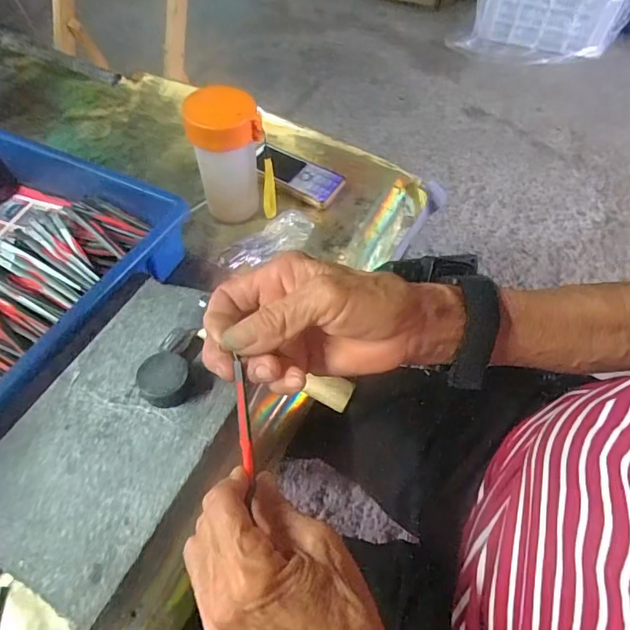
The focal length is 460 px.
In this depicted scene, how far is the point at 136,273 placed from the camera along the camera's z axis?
0.422 meters

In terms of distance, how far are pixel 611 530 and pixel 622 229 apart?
1369 mm

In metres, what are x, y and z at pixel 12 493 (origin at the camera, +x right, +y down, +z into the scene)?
(-0.200, 0.118, 0.304)

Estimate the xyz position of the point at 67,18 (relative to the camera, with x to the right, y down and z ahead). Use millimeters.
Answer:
(-581, -696, 1082)

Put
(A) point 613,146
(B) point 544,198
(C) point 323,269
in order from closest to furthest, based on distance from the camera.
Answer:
(C) point 323,269, (B) point 544,198, (A) point 613,146

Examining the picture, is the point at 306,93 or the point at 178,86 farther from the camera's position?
the point at 306,93

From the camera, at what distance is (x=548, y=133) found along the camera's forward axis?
5.298 ft

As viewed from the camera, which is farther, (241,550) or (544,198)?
(544,198)

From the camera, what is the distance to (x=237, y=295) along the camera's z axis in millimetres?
249

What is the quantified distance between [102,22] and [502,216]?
1.161 meters

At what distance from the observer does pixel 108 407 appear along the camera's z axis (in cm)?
34.3

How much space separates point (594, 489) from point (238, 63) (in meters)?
1.814

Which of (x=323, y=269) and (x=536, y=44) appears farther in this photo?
(x=536, y=44)

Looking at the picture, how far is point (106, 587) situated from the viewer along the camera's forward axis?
27.6 centimetres

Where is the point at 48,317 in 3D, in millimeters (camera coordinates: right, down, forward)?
(-229, 2, 395)

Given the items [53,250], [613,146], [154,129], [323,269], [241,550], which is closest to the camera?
[241,550]

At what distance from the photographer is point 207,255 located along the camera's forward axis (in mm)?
508

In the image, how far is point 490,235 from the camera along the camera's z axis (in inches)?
50.83

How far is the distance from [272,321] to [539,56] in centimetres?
216.0

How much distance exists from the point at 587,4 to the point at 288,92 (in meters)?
1.193

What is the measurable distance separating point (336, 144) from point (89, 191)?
1.014 feet

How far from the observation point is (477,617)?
272mm

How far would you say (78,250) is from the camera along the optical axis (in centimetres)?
43.3
